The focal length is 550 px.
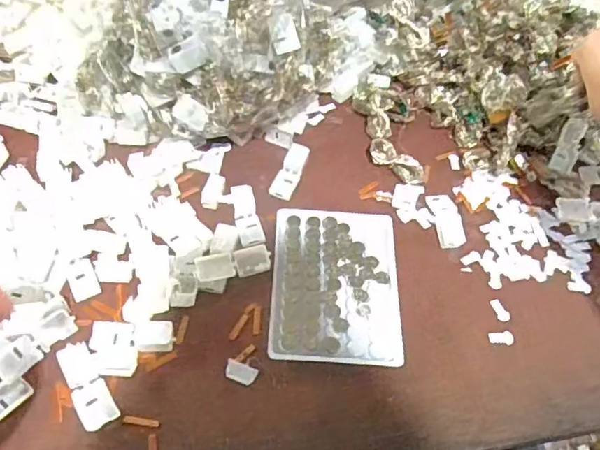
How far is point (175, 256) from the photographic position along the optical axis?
416 mm

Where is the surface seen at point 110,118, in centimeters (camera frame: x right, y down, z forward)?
(-16.7, -9.4, 48.7)

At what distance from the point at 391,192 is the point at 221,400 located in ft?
0.747

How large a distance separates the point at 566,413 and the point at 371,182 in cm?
23.3

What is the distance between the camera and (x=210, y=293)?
16.08 inches

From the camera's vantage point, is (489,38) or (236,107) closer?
(236,107)

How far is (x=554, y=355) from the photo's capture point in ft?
1.322

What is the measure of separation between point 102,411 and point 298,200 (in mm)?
223

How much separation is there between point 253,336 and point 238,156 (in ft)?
0.580

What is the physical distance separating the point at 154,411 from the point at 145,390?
0.054 ft

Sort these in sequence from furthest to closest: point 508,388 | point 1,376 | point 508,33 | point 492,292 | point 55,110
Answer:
point 508,33, point 55,110, point 492,292, point 508,388, point 1,376

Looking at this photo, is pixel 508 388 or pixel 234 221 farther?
pixel 234 221

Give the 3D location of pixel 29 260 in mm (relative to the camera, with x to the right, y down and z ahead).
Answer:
(-194, 25, 394)

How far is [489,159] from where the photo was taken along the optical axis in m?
0.507

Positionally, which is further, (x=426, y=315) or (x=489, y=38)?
(x=489, y=38)

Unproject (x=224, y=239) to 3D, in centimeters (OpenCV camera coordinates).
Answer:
(-5.9, 1.1, 42.9)

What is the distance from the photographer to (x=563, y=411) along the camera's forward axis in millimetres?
378

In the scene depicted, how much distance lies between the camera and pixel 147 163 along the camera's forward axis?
0.459 metres

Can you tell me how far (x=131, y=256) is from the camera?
0.414 m

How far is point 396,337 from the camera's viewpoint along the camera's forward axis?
1.288 ft

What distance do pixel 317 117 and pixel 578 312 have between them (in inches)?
11.17

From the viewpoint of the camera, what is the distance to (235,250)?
1.396 ft

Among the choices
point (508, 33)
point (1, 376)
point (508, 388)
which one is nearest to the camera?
point (1, 376)
